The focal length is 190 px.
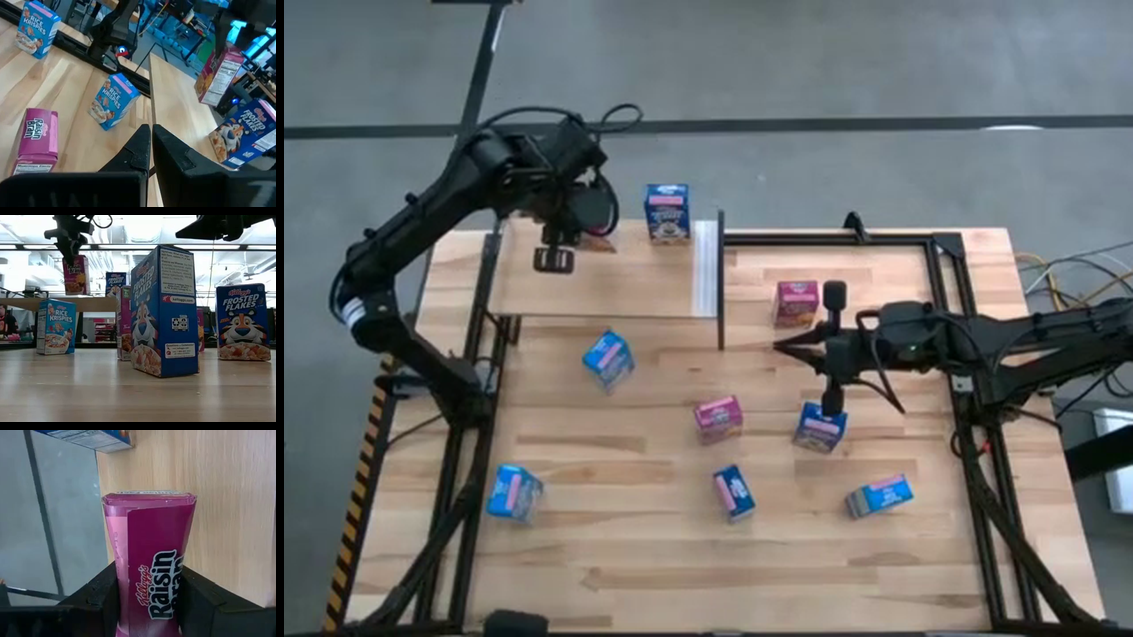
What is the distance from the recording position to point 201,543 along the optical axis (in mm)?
222

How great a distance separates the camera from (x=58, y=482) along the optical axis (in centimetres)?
144.6

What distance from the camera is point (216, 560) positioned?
22.1cm

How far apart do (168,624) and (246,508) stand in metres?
0.166

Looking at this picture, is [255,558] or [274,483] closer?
[274,483]

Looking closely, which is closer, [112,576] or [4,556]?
[112,576]

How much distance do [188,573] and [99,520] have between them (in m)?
1.359

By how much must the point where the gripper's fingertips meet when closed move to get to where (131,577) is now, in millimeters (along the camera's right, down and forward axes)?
(-7, -2, -34)

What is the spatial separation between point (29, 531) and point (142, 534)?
1.901 meters

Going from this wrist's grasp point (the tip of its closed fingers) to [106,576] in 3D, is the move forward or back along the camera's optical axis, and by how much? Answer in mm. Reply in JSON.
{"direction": "back", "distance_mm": 29}

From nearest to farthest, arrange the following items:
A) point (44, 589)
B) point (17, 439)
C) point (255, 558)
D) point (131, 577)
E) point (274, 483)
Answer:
point (131, 577), point (274, 483), point (255, 558), point (17, 439), point (44, 589)

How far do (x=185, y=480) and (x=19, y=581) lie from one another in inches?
87.61

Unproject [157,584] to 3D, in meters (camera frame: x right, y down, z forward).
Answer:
(0.008, 0.021, 0.077)

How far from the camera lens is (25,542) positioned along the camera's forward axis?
5.699 ft

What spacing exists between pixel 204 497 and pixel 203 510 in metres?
0.015

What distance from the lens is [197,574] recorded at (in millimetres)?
86

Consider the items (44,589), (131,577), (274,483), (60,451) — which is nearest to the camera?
(131,577)

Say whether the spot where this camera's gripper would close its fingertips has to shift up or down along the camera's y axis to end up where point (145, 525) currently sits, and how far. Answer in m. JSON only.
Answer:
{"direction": "up", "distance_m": 0.023}

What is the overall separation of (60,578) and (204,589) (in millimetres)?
1824

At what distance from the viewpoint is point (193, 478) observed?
20.9 centimetres

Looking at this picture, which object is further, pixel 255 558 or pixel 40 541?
pixel 40 541

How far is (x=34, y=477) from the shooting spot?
151.8 cm

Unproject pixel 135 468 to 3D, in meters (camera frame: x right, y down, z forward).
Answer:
(-0.004, -0.079, 0.227)

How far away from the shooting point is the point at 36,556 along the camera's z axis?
173.1cm

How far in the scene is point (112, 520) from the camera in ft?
0.244

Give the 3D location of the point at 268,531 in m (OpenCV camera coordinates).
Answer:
(0.135, -0.002, 0.197)

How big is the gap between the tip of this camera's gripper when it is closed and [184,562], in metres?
0.136
